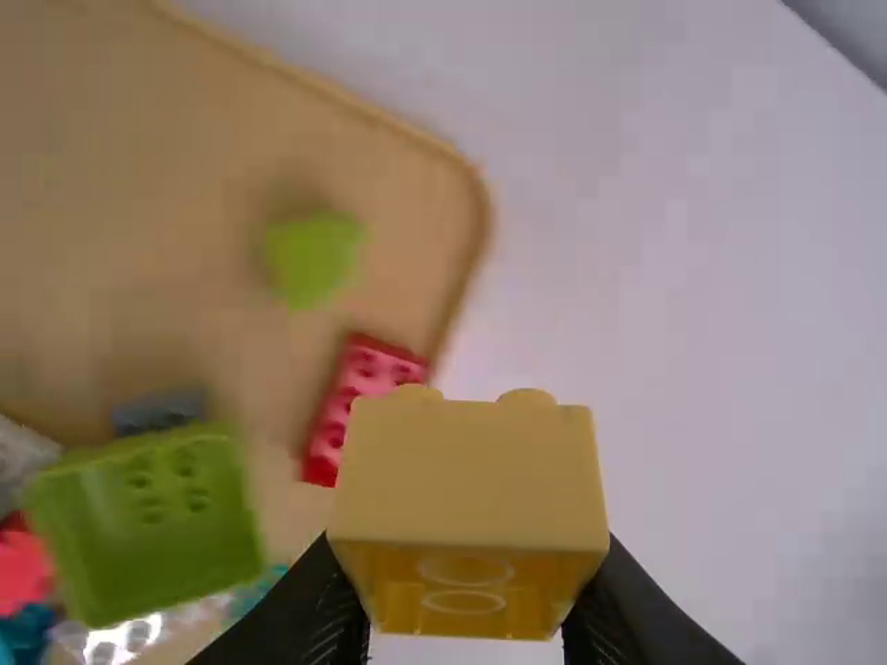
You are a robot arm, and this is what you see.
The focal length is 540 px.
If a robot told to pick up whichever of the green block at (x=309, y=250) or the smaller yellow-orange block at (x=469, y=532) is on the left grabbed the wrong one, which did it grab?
the smaller yellow-orange block
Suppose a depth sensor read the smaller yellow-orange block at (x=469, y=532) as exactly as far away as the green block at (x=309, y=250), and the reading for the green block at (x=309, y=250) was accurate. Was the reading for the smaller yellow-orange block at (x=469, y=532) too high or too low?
too high
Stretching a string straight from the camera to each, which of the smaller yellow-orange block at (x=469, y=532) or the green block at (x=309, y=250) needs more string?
the green block
